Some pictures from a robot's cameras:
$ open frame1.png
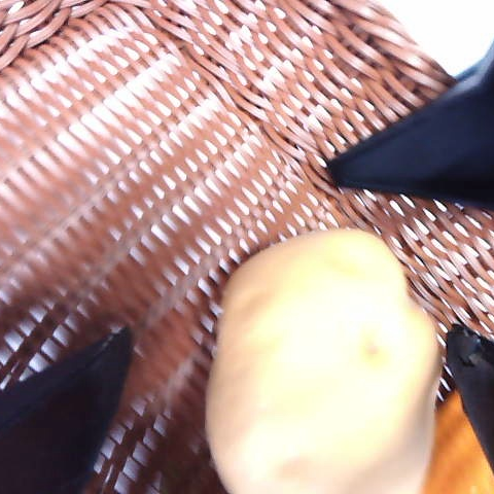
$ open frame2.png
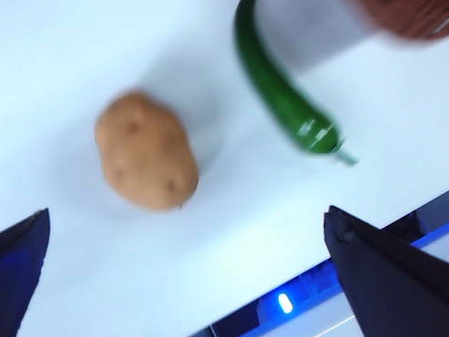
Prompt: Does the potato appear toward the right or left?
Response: left

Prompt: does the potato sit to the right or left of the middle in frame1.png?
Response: right

